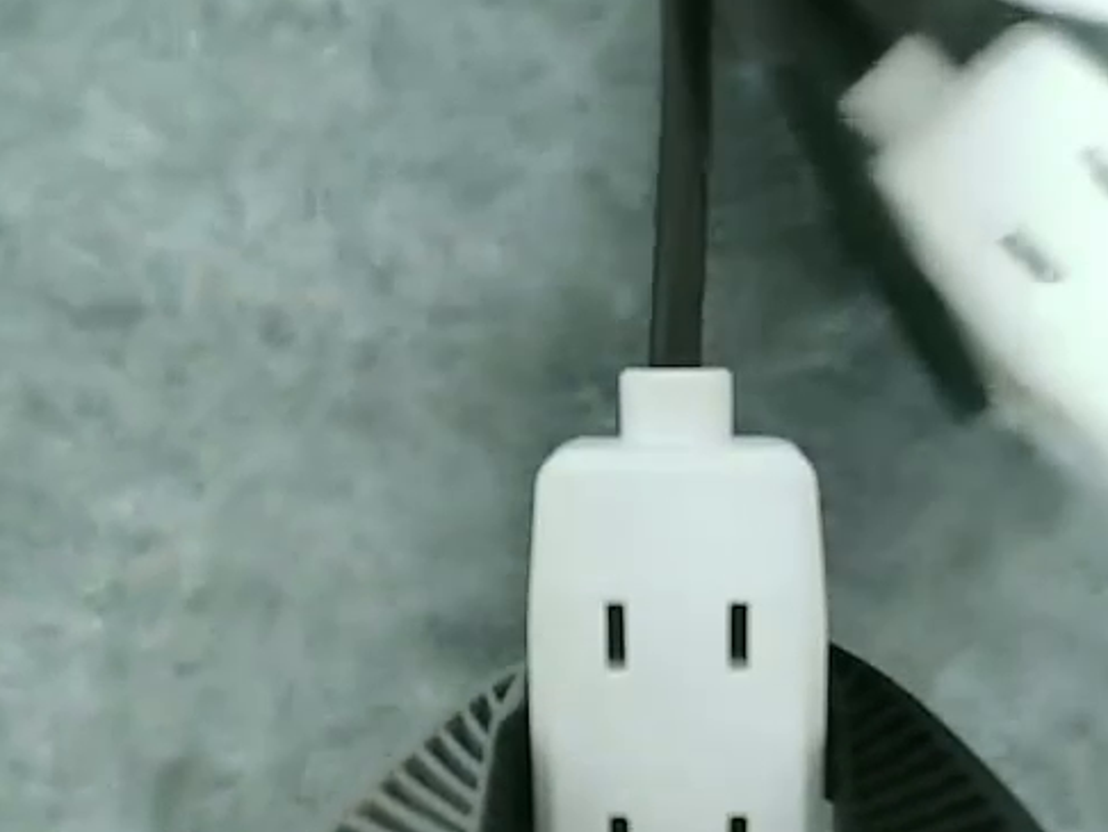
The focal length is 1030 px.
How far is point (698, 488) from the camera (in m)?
0.102
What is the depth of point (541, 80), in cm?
12.0
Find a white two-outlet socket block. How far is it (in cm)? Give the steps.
Location: (675, 614)
Opposite edges: (530, 646), (826, 646)
Size in the image = 826 - 530 = 296 px
Physical size ≈ 3.0 cm
Distance = focal length × physical size / size in the image = 1030 × 3.0 / 296 = 10.4 cm
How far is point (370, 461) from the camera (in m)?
0.125
